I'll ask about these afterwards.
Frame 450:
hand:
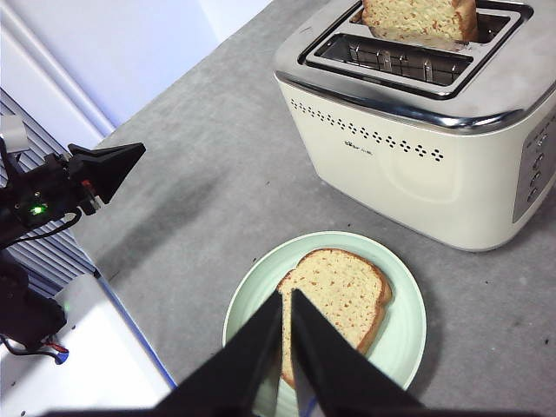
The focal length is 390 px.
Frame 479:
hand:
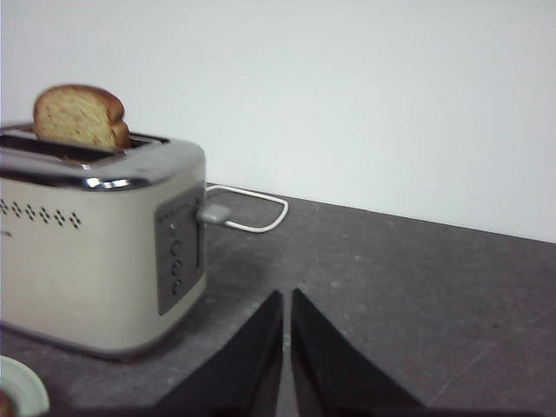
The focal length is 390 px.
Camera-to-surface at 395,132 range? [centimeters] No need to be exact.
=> approx. 69 cm
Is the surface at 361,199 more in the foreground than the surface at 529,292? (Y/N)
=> N
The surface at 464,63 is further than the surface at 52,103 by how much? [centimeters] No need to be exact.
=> approx. 24 cm
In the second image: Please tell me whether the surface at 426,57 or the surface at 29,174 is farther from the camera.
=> the surface at 426,57
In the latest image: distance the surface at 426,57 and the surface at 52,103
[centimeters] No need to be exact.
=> approx. 54 cm
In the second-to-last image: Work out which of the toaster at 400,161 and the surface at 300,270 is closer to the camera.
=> the toaster at 400,161
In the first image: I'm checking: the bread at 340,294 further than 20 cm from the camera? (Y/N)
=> Y
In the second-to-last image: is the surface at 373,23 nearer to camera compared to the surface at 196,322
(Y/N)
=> Y
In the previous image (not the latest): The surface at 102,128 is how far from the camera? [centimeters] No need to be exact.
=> approx. 148 cm
